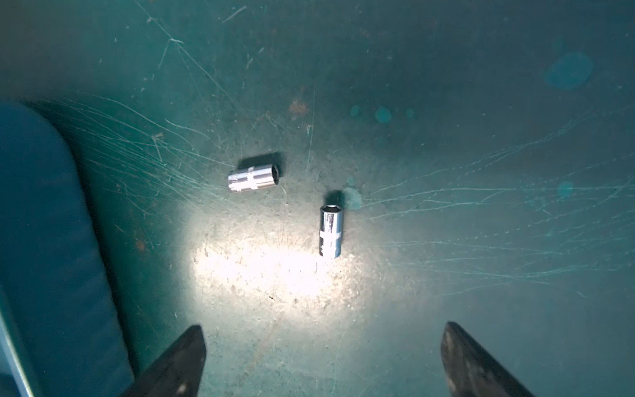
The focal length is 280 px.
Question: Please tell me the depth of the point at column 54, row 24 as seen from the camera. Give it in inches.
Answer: I'd estimate 6.1 inches.

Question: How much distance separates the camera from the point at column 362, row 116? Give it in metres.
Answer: 0.147 metres.

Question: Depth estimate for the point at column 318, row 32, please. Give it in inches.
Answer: About 5.5 inches.

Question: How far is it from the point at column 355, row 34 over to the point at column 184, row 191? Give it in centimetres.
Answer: Somewhere around 12.7 centimetres.

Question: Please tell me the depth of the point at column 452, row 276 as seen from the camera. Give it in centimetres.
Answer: Its depth is about 16.2 centimetres.

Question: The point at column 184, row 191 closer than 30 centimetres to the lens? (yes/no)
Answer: yes

